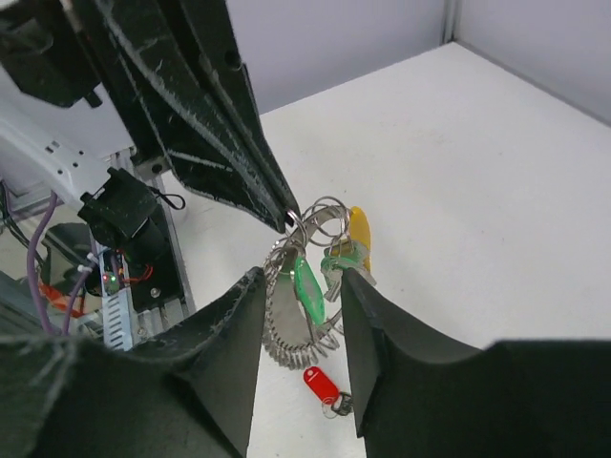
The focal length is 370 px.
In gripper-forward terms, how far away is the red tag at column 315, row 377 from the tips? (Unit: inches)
About 2 in, forward only.

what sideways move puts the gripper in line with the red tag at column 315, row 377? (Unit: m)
0.01 m to the right, roughly.

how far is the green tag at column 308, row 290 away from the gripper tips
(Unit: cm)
About 4 cm.

